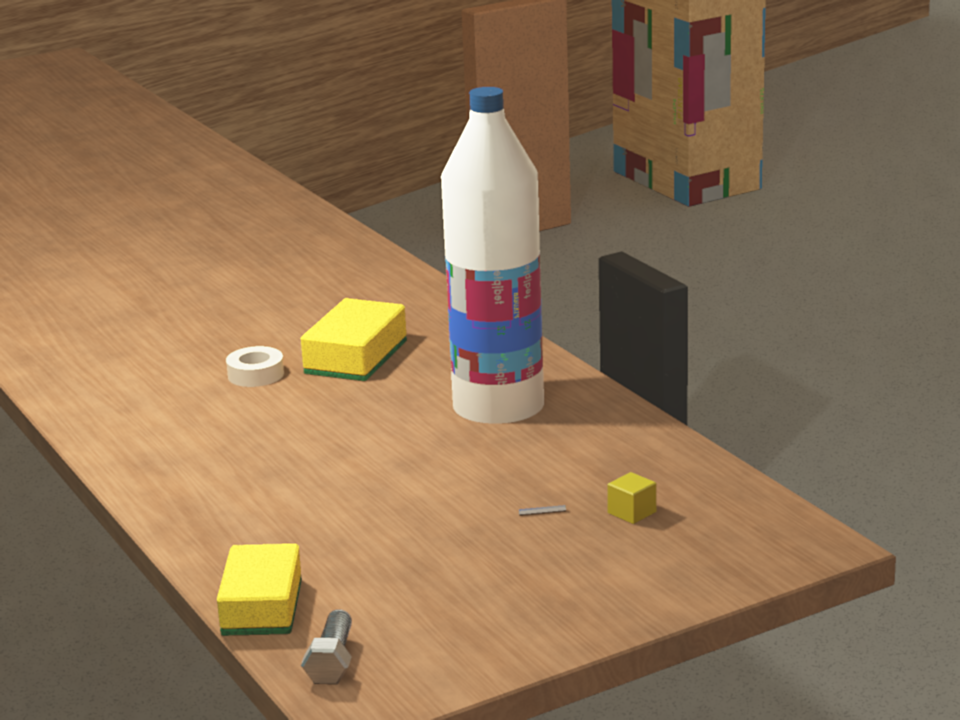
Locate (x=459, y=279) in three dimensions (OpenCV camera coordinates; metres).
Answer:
(-0.019, -0.074, 1.810)

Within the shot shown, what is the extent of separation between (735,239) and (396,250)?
2504 mm

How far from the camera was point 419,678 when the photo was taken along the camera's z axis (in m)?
1.463

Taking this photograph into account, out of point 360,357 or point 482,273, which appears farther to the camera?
point 360,357

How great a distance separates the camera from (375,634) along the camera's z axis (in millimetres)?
1522

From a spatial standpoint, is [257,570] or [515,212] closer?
[257,570]

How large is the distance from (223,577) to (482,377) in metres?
0.389

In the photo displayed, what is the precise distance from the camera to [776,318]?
13.900 feet

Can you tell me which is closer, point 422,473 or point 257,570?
point 257,570

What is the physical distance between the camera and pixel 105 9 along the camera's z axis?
4300mm

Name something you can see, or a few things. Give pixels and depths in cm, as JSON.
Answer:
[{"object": "bottle", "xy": [493, 269], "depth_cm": 179.2}, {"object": "sponge", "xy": [259, 590], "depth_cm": 152.4}]

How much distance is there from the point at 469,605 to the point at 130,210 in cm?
106.4

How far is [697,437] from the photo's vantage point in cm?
181.2

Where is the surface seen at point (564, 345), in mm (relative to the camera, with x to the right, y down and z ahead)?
(179, -31, 4149)

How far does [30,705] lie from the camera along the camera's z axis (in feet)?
9.794

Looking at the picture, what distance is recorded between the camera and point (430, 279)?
2199mm

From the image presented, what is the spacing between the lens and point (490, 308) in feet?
5.931

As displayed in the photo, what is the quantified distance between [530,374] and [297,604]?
1.268 feet
